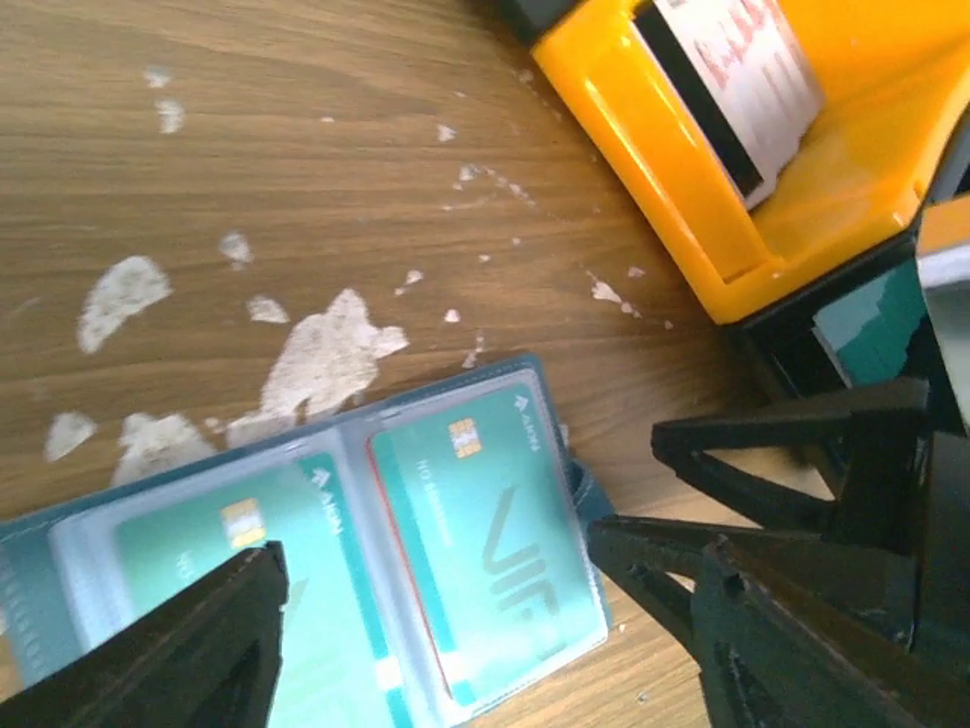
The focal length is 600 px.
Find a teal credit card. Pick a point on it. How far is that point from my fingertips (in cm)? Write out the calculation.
Where the fingertips would meet: pixel (487, 583), depth ≈ 9.5 cm
Teal credit card: pixel (470, 473), depth ≈ 18.0 cm
Forward = object depth - fingertip depth = 18.0 - 9.5 = 8.5 cm
Right of the fingertips ≈ -0.4 cm
Down from the fingertips ≈ -0.3 cm
Straight-line distance = sqrt(forward^2 + right^2 + down^2) = sqrt(8.5^2 + (-0.4)^2 + (-0.3)^2) = 8.5 cm
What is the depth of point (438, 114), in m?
0.20
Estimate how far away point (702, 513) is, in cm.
24.7
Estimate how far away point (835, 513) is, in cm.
18.5
